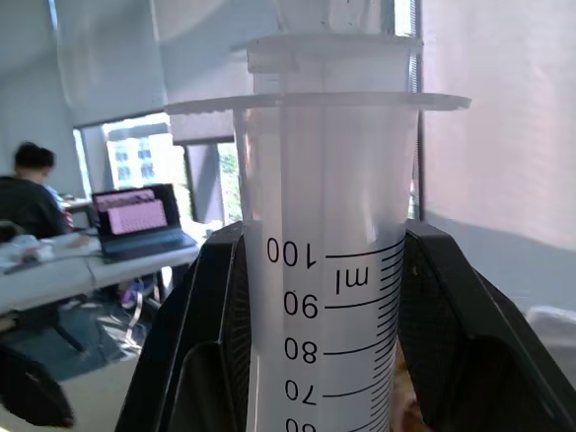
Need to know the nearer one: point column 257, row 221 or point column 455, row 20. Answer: point column 257, row 221
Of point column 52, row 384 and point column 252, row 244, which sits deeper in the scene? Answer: point column 52, row 384
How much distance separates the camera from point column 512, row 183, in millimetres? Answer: 764
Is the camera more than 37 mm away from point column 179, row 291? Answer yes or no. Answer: Yes.
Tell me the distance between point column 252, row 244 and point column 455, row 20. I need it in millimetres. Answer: 924
